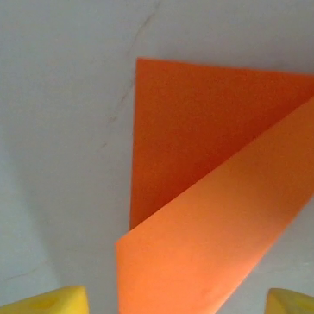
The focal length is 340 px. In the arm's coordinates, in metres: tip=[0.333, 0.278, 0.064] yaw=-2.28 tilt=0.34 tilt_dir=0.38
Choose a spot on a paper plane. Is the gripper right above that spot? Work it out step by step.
Paper plane: pixel (226, 209)
Spot straight below the gripper: (202, 251)
Gap right in the picture ≈ 0.008 m
Gap up in the picture ≈ 0.017 m
Picture right, in the arm's axes = (cos(yaw), sin(yaw)) = (cos(-2.28), sin(-2.28)) = (-0.651, -0.759)
Picture up, in the arm's axes = (-sin(yaw), cos(yaw)) = (0.759, -0.651)
Move = gap right · picture right + gap up · picture up = 0.008 · (-0.651, -0.759) + 0.017 · (0.759, -0.651) = (0.008, -0.017) m
Goal = tip + move = (0.333, 0.278) + (0.008, -0.017) = (0.341, 0.261) m
Length of the move = √(0.008² + (-0.017)²) = 0.019 m
Lined up (within 0.02 m)? 0.019 < 0.02, so yes
